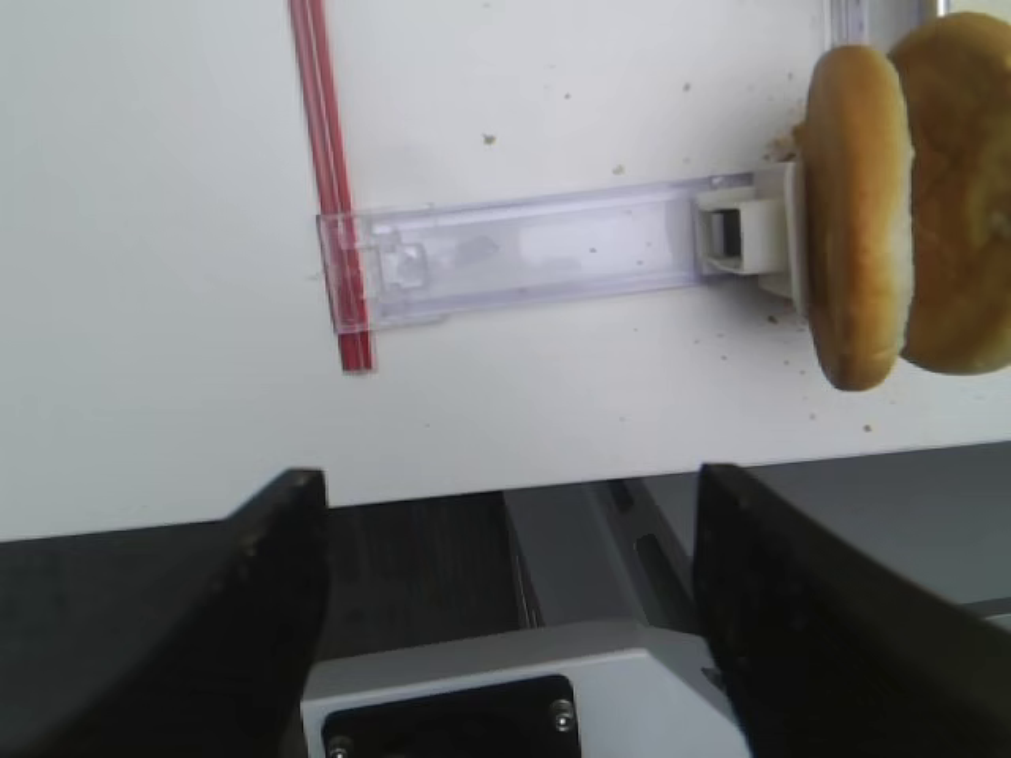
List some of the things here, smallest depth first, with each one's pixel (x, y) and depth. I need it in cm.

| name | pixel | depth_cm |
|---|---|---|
| bread bun | [856, 150] | 16.9 |
| bread bun | [954, 70] | 18.2 |
| white plastic clip | [759, 229] | 21.0 |
| clear plastic tray | [425, 264] | 25.5 |
| red stick | [346, 296] | 25.6 |

